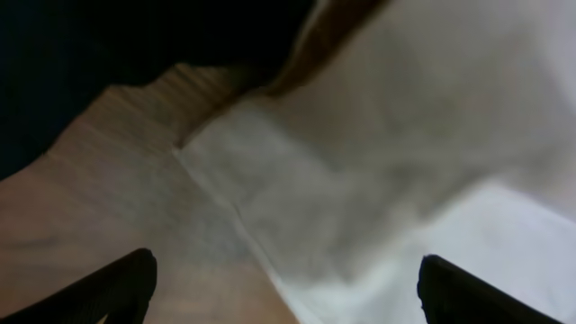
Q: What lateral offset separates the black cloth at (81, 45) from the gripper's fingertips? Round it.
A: 0.08 metres to the left
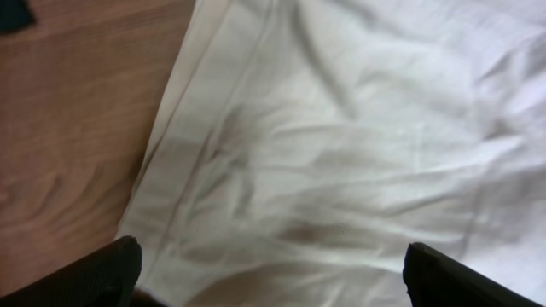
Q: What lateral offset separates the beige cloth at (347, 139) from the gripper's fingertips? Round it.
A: 0.05 metres to the right
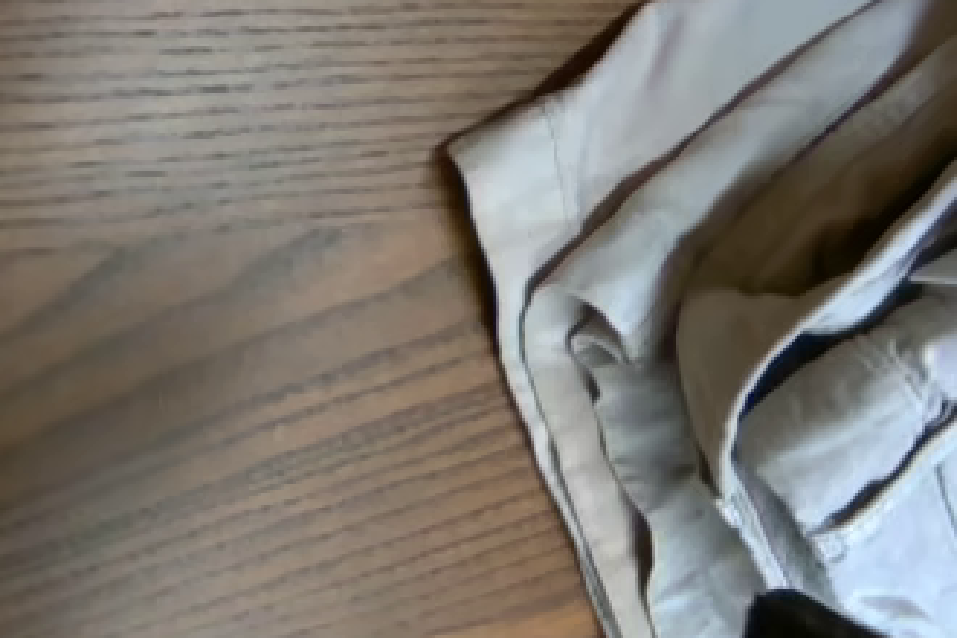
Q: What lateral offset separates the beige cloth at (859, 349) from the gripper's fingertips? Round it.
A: 0.13 metres to the right
